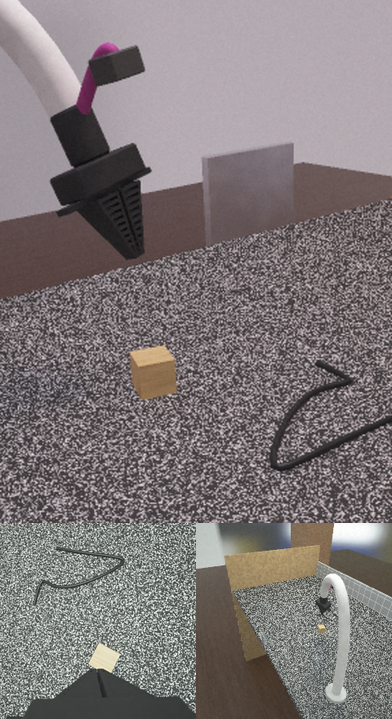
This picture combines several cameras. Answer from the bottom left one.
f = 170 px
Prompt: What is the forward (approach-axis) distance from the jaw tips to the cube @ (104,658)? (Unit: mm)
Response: 102 mm.

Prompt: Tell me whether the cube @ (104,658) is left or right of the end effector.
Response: Right.

